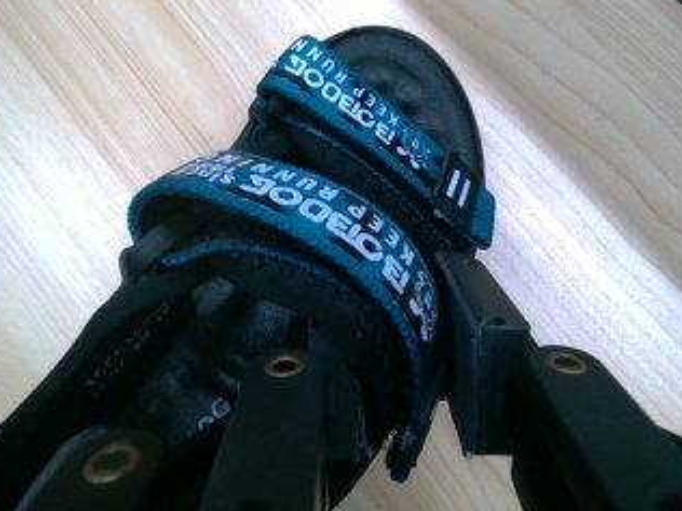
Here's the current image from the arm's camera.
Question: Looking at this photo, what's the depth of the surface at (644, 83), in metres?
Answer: ~0.177m.

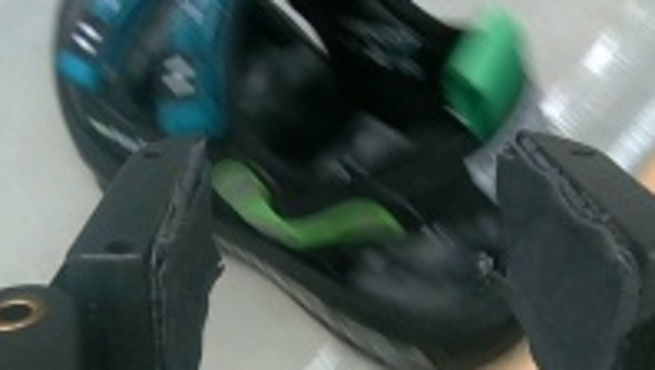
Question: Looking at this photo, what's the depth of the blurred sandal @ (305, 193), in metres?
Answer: ~0.189m.

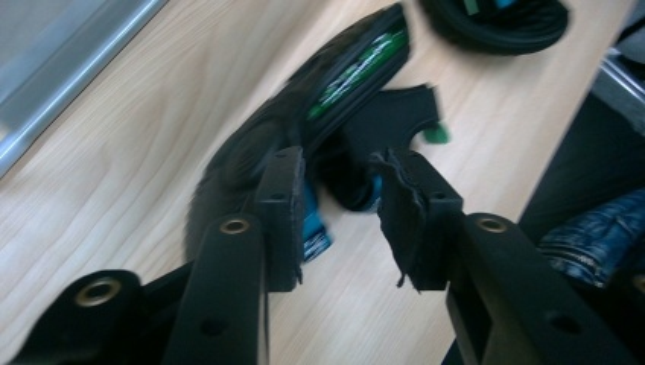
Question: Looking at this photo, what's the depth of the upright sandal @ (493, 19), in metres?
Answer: ~0.237m.

